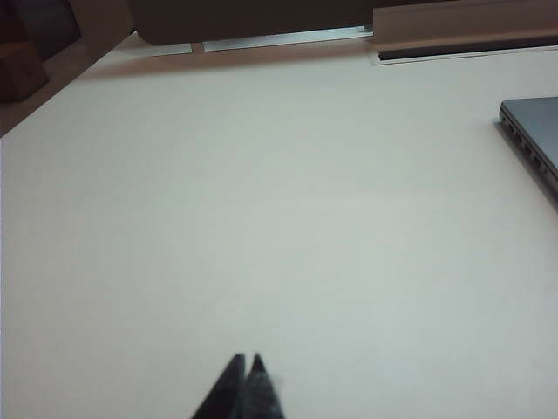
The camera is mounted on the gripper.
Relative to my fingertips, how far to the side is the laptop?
right 23.5 centimeters
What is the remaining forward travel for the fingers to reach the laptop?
30.6 centimeters
